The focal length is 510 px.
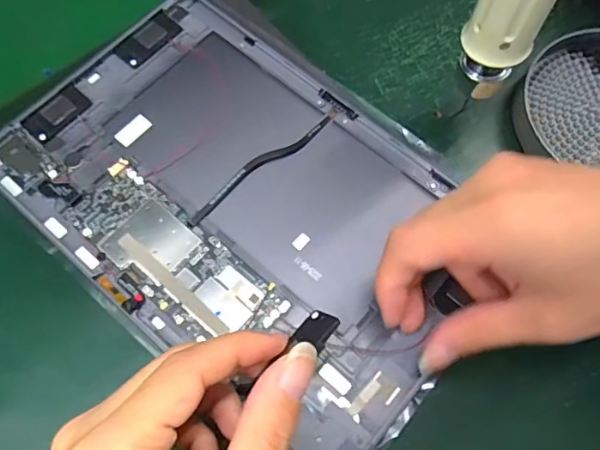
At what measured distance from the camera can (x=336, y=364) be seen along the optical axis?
0.787 feet

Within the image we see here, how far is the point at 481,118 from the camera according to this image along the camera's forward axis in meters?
0.330

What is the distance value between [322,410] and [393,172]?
13.2 centimetres

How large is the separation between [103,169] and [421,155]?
17.4 centimetres

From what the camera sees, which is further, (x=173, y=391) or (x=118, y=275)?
(x=118, y=275)

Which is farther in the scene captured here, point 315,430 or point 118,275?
point 118,275

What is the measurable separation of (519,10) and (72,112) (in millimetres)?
236

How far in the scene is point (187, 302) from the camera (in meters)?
0.247

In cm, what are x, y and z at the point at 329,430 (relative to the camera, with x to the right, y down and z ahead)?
(1.3, 9.3, 22.6)

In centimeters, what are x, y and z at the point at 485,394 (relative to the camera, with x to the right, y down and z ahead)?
(9.5, 8.8, 26.2)

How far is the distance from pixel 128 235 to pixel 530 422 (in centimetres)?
22.6

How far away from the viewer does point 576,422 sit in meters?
0.258

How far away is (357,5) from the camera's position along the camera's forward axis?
36.2 centimetres

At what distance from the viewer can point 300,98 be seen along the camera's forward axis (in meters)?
0.298

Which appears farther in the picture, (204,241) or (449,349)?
(204,241)

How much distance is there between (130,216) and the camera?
265mm

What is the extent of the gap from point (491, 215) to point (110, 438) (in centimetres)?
14.6

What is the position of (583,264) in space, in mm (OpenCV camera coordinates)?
(98, 14, 179)

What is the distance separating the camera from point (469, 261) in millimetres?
189

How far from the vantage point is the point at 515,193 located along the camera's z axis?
18.6cm

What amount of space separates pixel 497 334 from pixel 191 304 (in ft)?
0.458

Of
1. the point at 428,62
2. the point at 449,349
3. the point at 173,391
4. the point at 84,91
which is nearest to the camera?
the point at 173,391

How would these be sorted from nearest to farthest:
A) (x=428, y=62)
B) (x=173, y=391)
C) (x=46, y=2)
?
1. (x=173, y=391)
2. (x=428, y=62)
3. (x=46, y=2)
